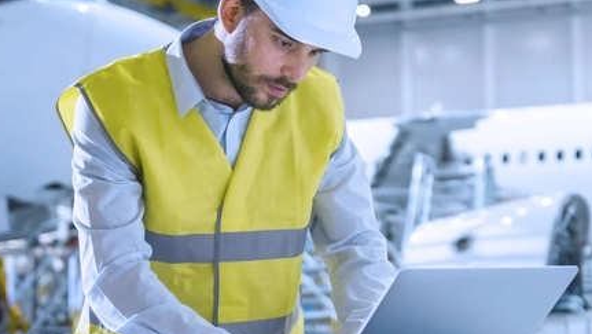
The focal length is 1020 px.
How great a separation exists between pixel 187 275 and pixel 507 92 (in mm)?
25730

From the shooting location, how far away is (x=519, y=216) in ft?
29.9

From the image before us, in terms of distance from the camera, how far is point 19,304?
50.1 ft

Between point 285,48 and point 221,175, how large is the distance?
401 millimetres

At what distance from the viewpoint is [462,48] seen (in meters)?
28.4

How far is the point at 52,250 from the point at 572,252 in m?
5.62

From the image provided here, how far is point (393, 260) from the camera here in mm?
13453

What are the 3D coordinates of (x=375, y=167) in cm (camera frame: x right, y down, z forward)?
(140, 0, 1795)

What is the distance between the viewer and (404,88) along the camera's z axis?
28695mm

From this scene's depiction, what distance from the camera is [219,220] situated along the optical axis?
2565 mm

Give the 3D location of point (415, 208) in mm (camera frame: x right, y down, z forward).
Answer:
(1669, 576, 14201)

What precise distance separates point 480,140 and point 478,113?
0.66m

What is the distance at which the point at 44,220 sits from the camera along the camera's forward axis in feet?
33.6

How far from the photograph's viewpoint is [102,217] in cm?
238

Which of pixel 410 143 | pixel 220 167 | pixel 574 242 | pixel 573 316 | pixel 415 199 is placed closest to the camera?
pixel 220 167

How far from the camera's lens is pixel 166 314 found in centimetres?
227

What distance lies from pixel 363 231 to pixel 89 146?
2.56ft

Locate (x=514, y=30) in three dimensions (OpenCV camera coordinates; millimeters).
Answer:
(5993, -3737, 27773)

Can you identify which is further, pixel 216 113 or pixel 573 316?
pixel 573 316

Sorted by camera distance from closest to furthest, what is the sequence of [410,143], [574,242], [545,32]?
1. [574,242]
2. [410,143]
3. [545,32]

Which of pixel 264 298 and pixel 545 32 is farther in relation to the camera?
pixel 545 32

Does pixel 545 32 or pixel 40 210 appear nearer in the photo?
pixel 40 210

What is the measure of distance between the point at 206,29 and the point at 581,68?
25.3 metres
